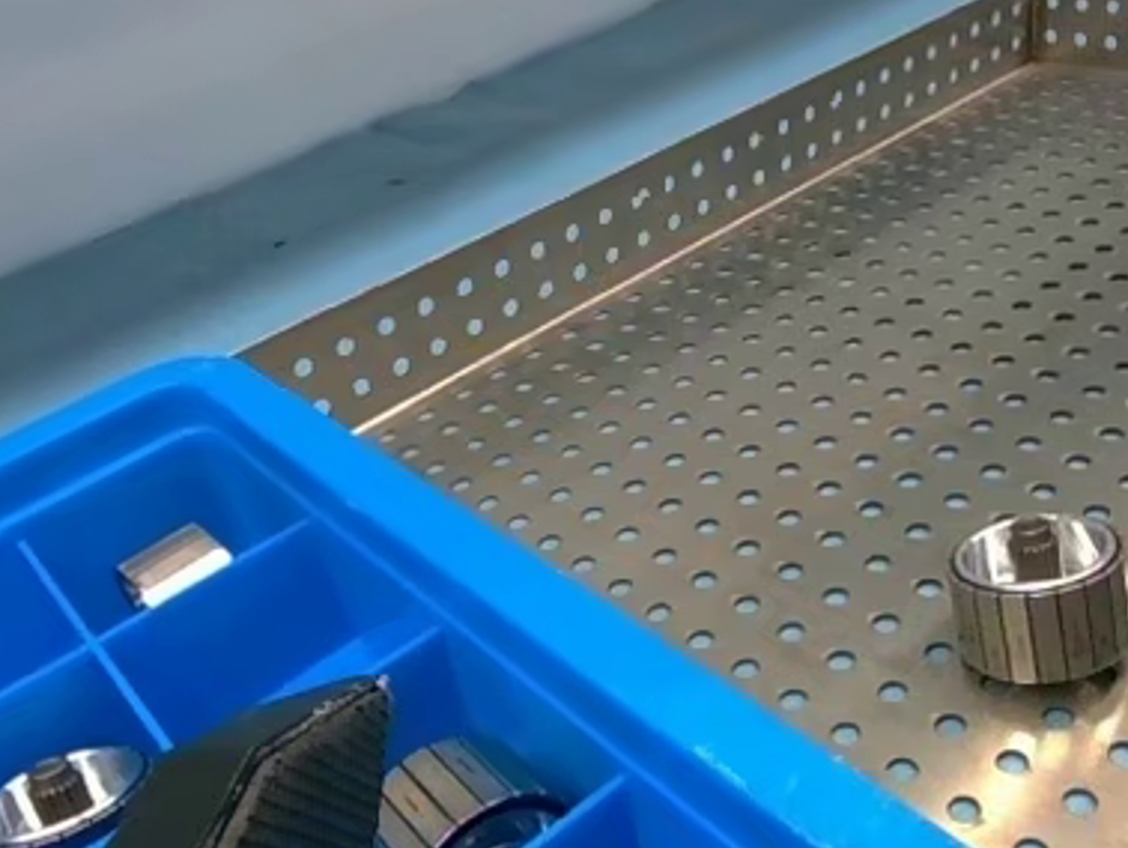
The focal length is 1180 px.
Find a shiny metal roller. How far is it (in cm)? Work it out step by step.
Position in the image: (1039, 583)
Endpoints: (1042, 515), (1042, 682)
Size in pixels = 682 − 515 = 167 px
True size ≈ 3.5 cm
Distance = focal length × true size ÷ size in pixels = 1180 × 3.5 ÷ 167 = 24.7 cm
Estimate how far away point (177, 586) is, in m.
0.255
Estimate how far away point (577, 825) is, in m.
0.183
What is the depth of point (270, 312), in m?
0.459
